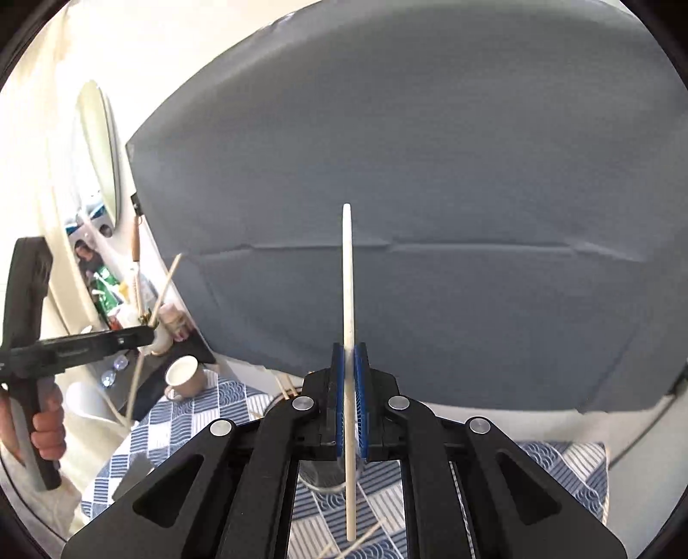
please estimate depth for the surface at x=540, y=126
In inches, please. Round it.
6
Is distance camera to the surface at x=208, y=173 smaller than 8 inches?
no
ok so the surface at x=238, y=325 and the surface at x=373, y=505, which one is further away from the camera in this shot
surface at x=238, y=325
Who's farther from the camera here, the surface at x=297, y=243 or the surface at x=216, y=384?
surface at x=216, y=384
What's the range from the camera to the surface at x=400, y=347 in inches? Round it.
15
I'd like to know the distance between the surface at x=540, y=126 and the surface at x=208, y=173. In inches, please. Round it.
17
